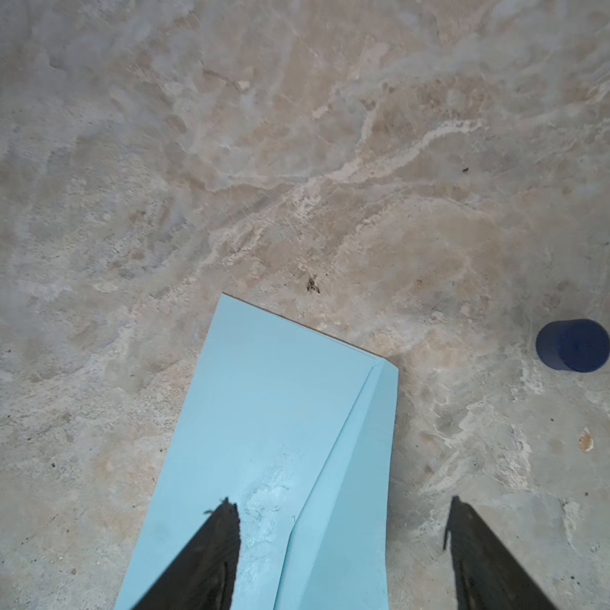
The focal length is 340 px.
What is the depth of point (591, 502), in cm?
18.8
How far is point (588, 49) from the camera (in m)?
0.195
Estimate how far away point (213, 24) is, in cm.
22.6
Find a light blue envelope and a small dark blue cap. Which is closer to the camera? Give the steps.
Light blue envelope: pixel (283, 435), depth ≈ 21.1 cm
Small dark blue cap: pixel (571, 341), depth ≈ 17.0 cm
Comparison: 17.0 < 21.1
Closer: small dark blue cap
